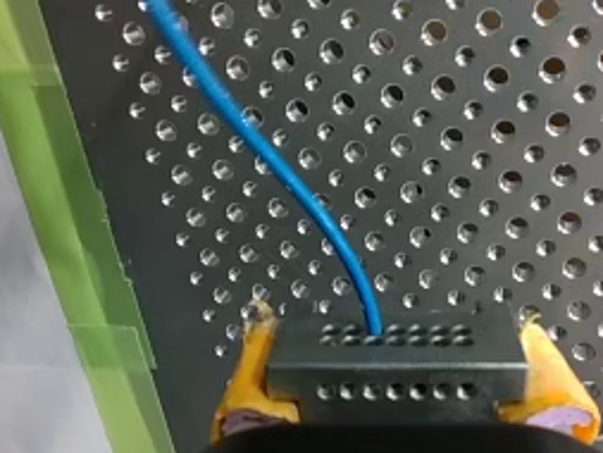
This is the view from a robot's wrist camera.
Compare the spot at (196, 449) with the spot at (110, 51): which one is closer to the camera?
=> That would be the spot at (110, 51).
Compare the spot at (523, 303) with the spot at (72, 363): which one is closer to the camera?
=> That would be the spot at (523, 303).
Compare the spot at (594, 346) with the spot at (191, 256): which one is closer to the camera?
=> That would be the spot at (594, 346).
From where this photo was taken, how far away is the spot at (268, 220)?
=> I'd estimate 0.317 m.
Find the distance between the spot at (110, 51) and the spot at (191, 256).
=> About 0.094 m apart.
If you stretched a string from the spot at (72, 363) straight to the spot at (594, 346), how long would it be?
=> Roughly 0.266 m in a straight line.
